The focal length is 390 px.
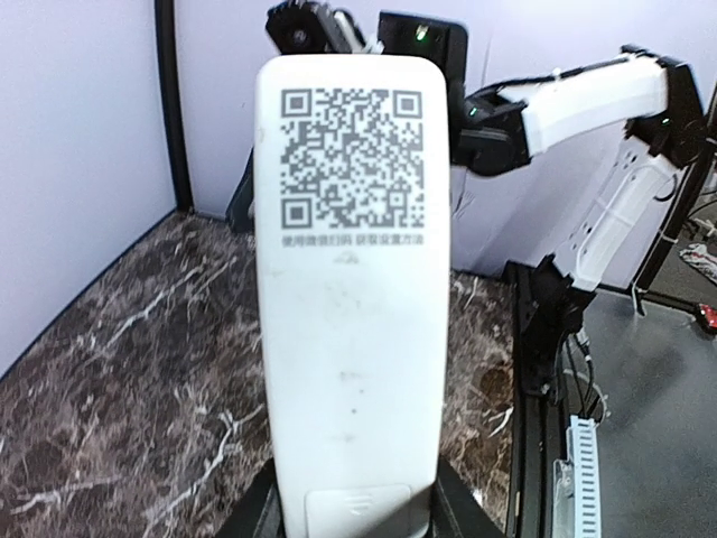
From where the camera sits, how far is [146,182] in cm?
71.3

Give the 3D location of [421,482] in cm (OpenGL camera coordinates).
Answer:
(1.6, -4.8, -7.7)

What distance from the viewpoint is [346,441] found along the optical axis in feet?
0.25

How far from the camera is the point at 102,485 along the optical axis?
1.075 ft

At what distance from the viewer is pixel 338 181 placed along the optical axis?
6.7 cm

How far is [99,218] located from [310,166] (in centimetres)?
70.9

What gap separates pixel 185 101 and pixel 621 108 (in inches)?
30.55

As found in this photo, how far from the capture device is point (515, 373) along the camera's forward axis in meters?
0.50

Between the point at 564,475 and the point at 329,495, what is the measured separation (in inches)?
17.37

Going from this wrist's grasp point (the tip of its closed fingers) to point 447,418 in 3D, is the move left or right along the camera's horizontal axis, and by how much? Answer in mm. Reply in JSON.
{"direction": "right", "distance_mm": 120}

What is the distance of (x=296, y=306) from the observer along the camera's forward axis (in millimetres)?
71

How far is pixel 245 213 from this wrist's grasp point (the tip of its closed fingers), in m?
0.15

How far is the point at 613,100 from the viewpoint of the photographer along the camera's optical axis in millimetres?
277

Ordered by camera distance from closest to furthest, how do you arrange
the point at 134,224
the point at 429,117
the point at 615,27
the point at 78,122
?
1. the point at 429,117
2. the point at 615,27
3. the point at 78,122
4. the point at 134,224

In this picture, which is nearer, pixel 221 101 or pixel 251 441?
pixel 251 441

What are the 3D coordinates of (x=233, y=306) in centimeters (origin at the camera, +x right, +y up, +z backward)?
(-17.8, -5.6, -57.5)

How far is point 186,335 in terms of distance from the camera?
0.52 meters

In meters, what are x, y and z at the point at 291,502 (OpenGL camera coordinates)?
(-0.013, -0.053, -0.077)

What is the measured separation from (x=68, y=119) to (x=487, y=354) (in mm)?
757

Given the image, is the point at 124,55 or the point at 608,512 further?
the point at 124,55

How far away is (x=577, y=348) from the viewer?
529 mm

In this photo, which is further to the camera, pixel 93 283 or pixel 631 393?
pixel 93 283

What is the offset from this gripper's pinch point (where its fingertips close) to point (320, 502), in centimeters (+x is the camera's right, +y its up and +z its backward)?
(-0.9, 0.1, 1.6)

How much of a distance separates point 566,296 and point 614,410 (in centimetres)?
20.4

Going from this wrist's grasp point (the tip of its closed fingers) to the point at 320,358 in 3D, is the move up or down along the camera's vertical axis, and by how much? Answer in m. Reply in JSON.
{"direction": "up", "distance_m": 0.037}

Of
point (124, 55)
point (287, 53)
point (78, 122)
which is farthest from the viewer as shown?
point (124, 55)

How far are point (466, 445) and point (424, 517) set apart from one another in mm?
387
